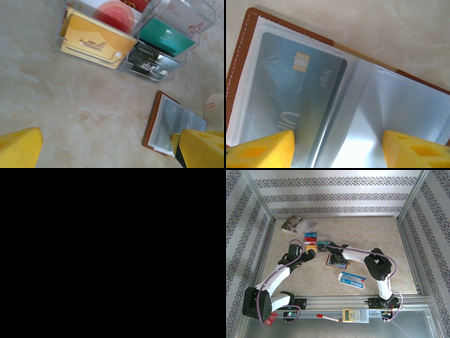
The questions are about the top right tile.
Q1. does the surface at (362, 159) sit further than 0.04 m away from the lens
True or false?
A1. true

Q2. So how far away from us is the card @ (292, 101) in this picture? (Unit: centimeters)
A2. Looks like 8.7 cm.

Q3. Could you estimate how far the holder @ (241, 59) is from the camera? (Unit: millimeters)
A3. Around 88 mm.

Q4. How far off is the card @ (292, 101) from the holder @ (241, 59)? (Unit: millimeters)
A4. Roughly 43 mm.

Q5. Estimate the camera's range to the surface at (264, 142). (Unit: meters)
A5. It's roughly 0.073 m from the lens.

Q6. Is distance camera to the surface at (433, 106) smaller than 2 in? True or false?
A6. false

